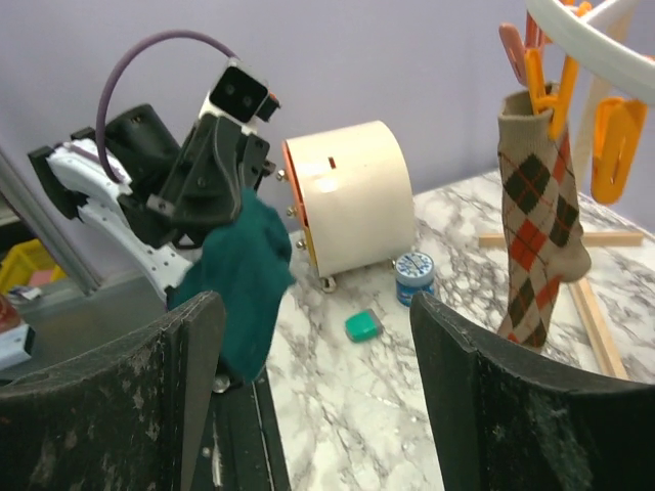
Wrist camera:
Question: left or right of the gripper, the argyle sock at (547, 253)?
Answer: Right

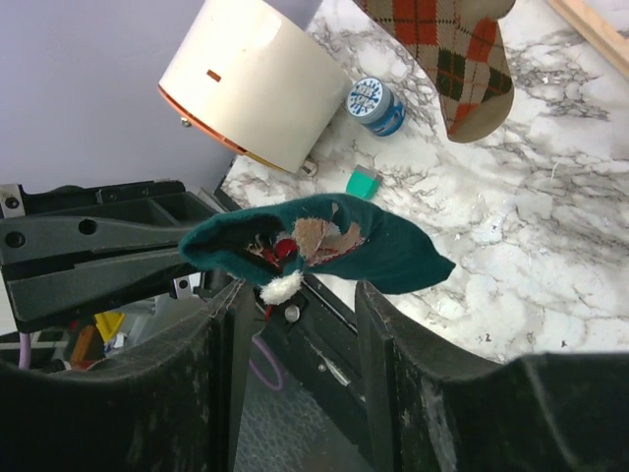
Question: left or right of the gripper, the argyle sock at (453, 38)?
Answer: Right

